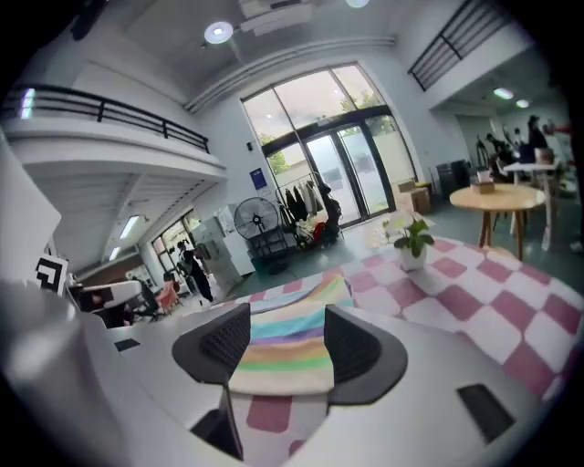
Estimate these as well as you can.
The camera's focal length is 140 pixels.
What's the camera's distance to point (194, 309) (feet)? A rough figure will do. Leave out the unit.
9
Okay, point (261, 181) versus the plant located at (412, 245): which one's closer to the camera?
plant located at (412, 245)
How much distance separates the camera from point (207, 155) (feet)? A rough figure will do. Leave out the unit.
8
